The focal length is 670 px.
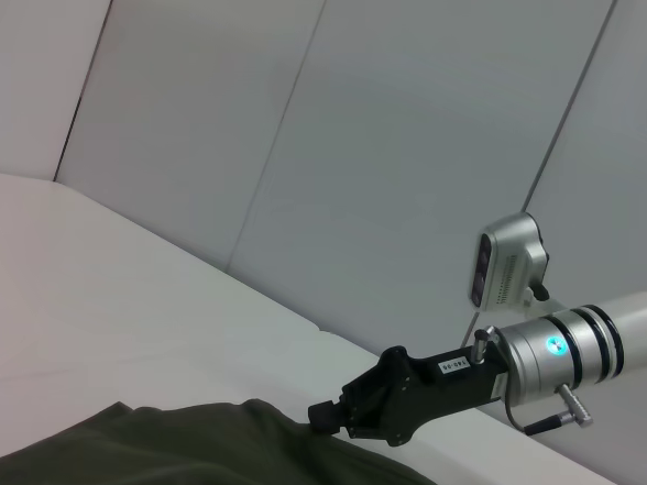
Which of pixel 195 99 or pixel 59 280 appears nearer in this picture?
pixel 59 280

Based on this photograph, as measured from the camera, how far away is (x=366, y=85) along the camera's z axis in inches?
37.88

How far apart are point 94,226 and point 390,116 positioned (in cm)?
47.3

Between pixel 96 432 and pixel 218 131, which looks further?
pixel 218 131

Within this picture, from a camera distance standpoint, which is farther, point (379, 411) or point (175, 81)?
point (175, 81)

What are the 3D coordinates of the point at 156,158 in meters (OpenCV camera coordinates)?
(-0.278, -0.140, 1.125)

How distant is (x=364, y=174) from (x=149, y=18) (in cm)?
47.9

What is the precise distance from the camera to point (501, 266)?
1.852 feet

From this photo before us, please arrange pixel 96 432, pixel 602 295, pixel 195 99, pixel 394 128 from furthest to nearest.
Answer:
pixel 195 99 → pixel 394 128 → pixel 602 295 → pixel 96 432

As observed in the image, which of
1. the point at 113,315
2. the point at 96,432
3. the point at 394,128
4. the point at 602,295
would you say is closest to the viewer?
the point at 96,432

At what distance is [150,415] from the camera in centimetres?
52.1

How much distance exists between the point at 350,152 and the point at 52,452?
640 mm

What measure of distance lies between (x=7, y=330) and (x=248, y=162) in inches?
21.19

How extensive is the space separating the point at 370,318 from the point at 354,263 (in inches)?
3.22

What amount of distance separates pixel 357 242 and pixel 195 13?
46.9 centimetres

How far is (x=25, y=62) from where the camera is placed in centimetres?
107.8

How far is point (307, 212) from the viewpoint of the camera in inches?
39.43

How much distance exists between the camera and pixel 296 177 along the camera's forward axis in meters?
1.011

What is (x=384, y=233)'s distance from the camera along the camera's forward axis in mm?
944

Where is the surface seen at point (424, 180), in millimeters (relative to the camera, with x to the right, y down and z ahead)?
(138, -85, 920)

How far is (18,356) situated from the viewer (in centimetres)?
53.7

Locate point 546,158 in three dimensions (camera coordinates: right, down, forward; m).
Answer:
(0.279, -0.105, 0.846)

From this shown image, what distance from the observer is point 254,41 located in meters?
1.048
